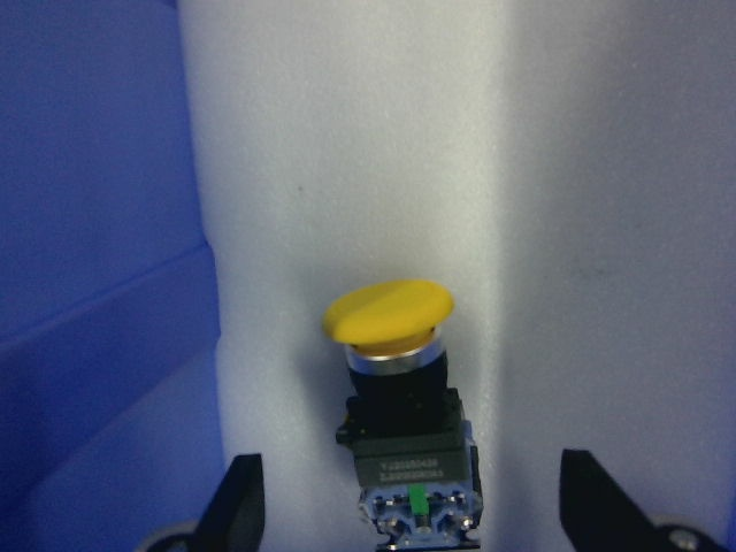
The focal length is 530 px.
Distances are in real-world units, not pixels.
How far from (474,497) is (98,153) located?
14.9cm

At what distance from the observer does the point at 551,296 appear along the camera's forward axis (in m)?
0.191

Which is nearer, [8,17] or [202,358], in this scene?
[8,17]

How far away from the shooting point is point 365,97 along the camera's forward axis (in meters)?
0.184

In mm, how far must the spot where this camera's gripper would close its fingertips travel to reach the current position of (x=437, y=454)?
10

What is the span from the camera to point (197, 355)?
19.0cm

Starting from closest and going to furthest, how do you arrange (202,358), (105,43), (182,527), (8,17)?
(8,17)
(105,43)
(182,527)
(202,358)

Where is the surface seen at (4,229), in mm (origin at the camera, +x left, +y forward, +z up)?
(72, 104, 9)

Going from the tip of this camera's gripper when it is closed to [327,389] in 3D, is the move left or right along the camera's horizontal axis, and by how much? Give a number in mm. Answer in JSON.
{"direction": "left", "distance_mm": 29}

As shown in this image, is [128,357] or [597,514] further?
[128,357]

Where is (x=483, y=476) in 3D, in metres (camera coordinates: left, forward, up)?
(-0.044, 0.210, -0.079)

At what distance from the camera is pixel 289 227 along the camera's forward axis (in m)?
0.196

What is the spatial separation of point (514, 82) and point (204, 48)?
107 millimetres

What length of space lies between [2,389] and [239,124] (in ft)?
0.387

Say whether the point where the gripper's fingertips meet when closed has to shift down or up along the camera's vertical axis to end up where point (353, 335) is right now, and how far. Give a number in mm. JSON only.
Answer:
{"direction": "up", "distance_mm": 39}

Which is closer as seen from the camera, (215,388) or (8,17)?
(8,17)

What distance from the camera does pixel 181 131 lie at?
7.06 inches

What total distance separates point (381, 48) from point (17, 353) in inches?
5.48

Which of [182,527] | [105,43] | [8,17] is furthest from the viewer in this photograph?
[182,527]

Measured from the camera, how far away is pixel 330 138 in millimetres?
188

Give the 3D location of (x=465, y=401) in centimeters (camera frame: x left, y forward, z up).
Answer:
(-3.6, 20.3, -4.8)

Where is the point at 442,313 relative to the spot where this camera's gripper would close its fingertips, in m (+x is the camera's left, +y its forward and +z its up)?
(-0.012, 0.013, 0.046)

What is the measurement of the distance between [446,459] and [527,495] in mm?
64

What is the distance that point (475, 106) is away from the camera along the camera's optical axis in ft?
0.591

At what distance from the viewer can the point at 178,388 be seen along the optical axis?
0.177m

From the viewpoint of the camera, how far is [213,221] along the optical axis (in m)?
0.197

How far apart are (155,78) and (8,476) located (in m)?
0.116
